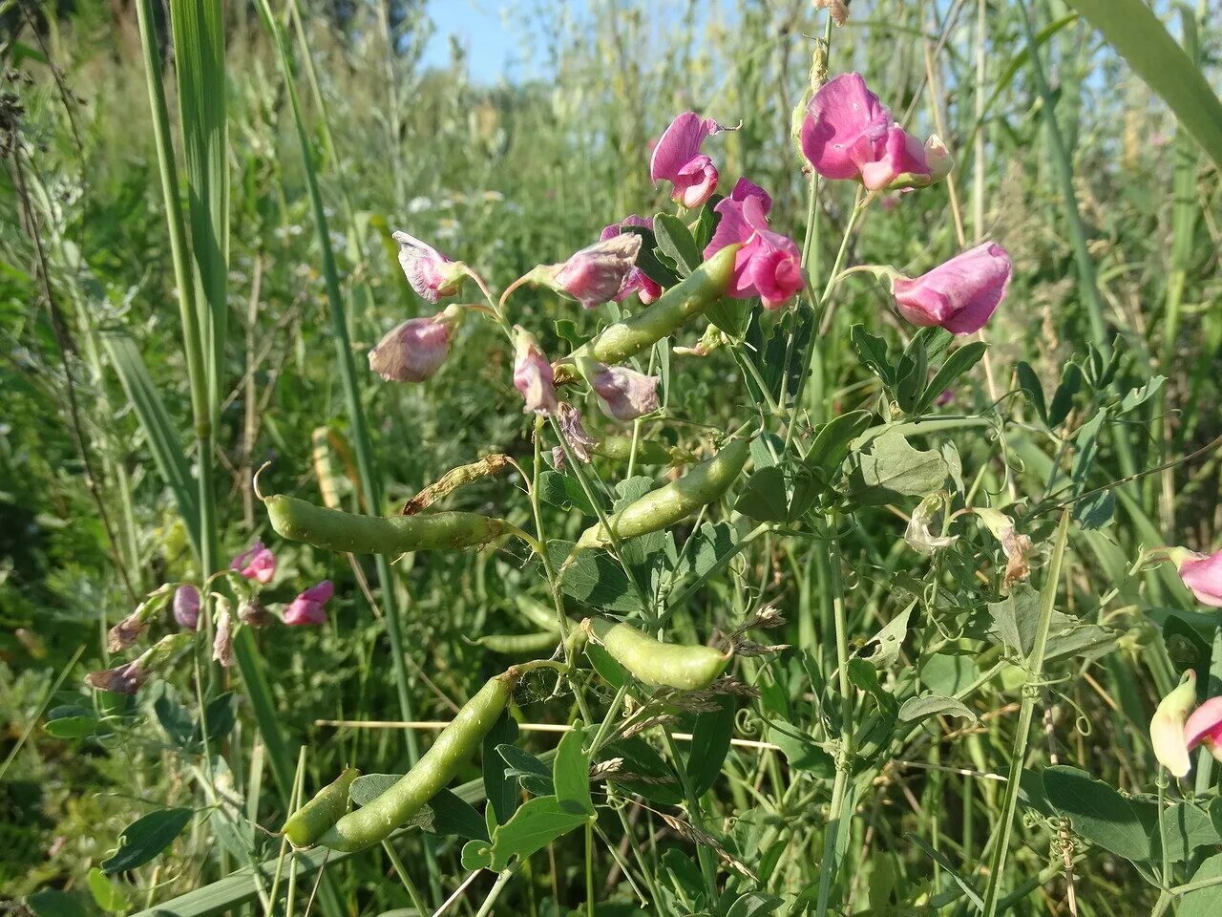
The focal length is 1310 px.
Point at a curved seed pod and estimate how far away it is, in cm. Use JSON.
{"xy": [376, 528], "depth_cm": 16.2}
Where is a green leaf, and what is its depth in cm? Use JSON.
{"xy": [533, 829], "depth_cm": 15.6}
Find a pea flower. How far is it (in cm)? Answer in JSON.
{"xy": [867, 139], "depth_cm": 17.5}
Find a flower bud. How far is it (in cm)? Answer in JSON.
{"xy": [1173, 726], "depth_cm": 16.1}
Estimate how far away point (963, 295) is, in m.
0.172
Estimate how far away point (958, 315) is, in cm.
17.6
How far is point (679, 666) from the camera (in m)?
0.145
